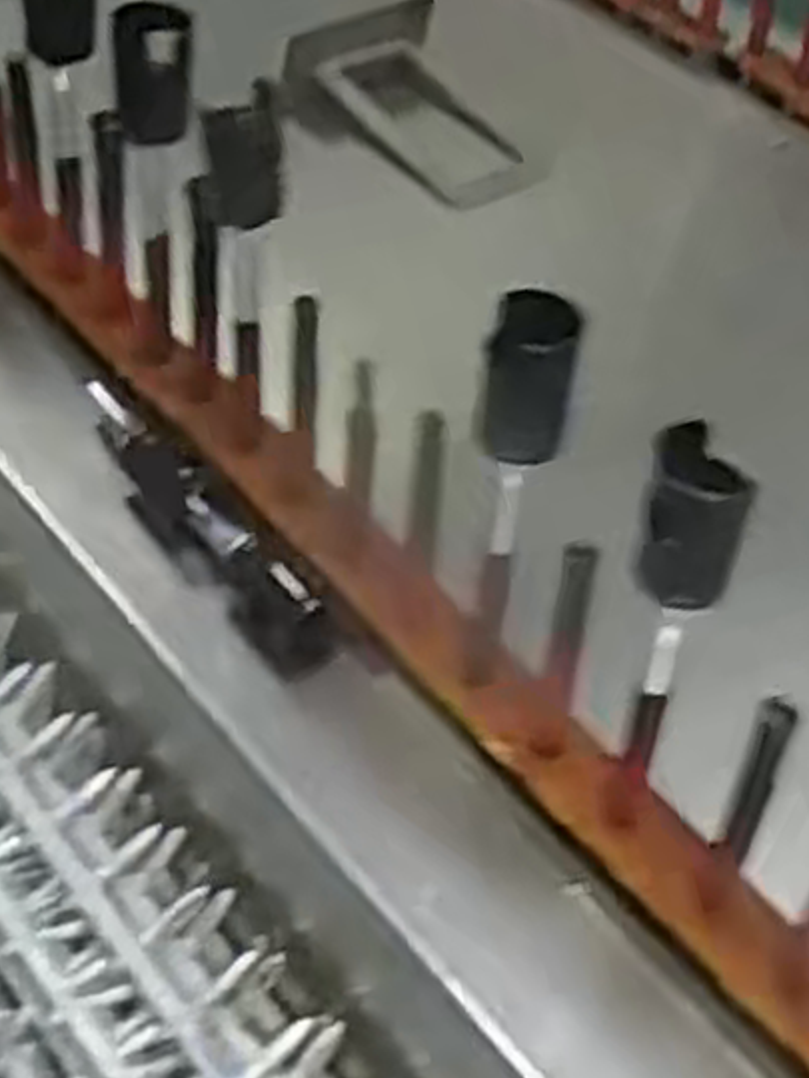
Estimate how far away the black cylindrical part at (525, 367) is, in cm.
67.6
